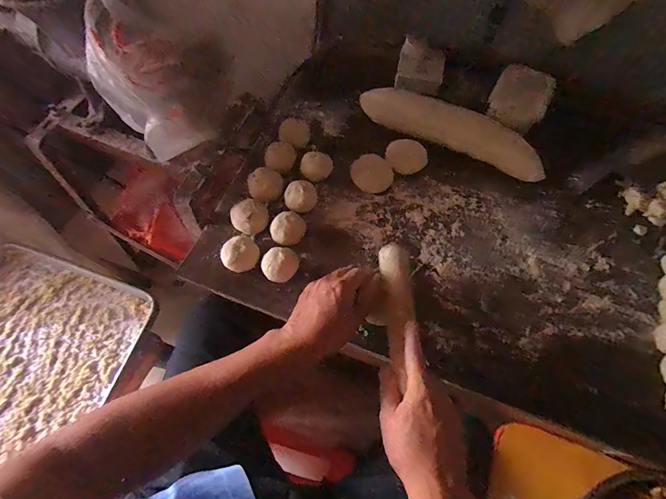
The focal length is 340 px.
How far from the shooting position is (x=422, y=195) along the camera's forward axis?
1.835ft

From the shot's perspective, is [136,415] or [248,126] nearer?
[136,415]

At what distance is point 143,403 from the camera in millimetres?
311

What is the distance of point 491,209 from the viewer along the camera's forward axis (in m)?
0.554

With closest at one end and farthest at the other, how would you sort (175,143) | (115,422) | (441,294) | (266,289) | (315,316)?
(115,422), (315,316), (175,143), (441,294), (266,289)

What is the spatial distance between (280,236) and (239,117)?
19.2 cm

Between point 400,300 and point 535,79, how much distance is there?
0.479m

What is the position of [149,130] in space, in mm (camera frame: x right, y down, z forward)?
(-221, -143, 414)

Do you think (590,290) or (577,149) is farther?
(577,149)

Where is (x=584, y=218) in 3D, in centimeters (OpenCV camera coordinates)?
(40.7, -5.0, 55.8)

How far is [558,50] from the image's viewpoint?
0.581 metres

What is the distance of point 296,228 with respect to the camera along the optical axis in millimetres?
493

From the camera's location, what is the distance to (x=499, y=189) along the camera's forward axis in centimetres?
57.5

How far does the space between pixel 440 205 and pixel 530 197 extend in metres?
0.154

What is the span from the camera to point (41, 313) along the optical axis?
29.63 inches

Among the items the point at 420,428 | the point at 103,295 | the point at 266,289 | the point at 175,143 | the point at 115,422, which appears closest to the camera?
the point at 115,422

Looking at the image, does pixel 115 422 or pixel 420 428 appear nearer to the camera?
pixel 115 422

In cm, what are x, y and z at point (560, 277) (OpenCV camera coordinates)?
(33.9, 4.2, 51.5)

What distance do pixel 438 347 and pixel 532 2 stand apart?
1.836 feet

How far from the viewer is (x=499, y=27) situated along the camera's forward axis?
1.906 ft

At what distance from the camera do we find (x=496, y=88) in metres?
0.621

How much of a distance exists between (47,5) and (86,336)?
602 millimetres

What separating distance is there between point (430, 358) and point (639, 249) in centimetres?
39.1
